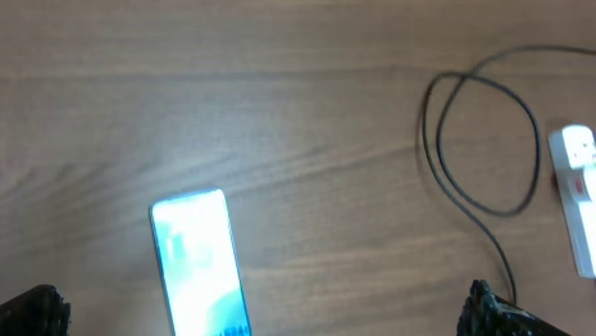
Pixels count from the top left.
Question: Where along the depth axis is point (583, 149), counting from the camera?
Answer: 0.605 meters.

Question: how far is it point (521, 27) to point (103, 168)
Answer: 0.608 meters.

Question: How far away does point (201, 319) sit from the point where this was shot?
Answer: 0.405 meters.

Question: Work out how far point (521, 27) is from the camera's viewpoint.
Answer: 0.633 meters.

Question: How far from the camera would you say point (103, 168) is?
Answer: 0.398 meters.

Question: What depth would a depth sensor at the camera report for point (524, 272)?
Answer: 0.571 meters.

Question: Between point (145, 30) and point (403, 228), which is further from where the shot was taken?
Answer: Point (403, 228).

Question: In three-dimensional space, how far apart are point (524, 272) and point (145, 30)?
Answer: 0.561 meters.

